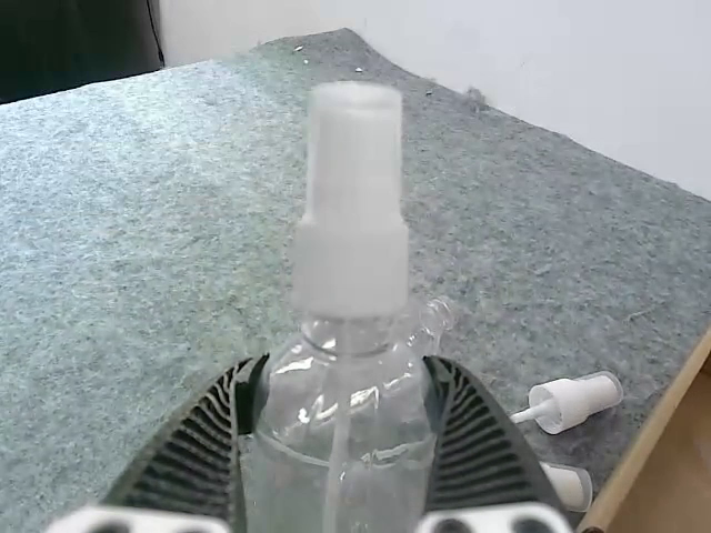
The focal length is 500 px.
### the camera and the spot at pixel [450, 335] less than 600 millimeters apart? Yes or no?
yes

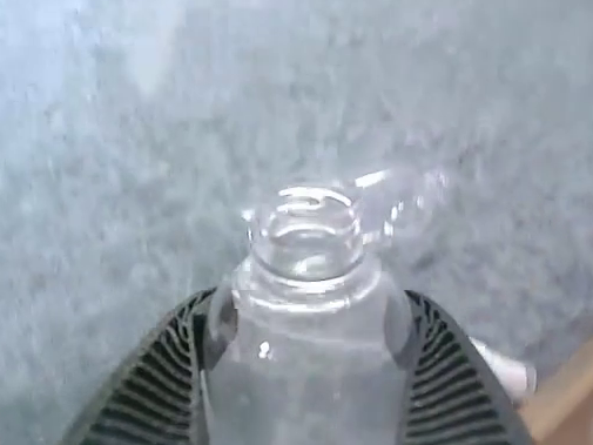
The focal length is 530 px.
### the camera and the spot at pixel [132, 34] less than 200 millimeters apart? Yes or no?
no

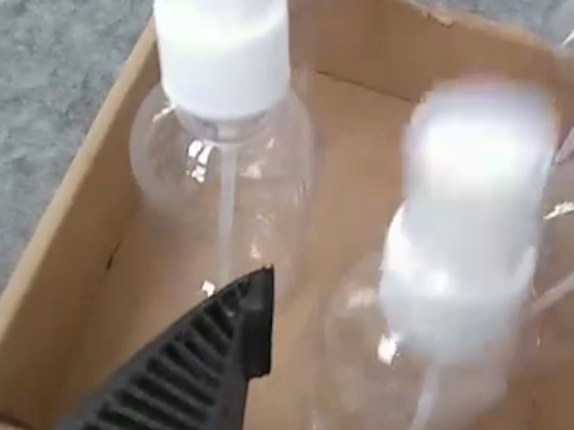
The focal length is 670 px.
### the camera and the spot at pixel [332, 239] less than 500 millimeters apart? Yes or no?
yes

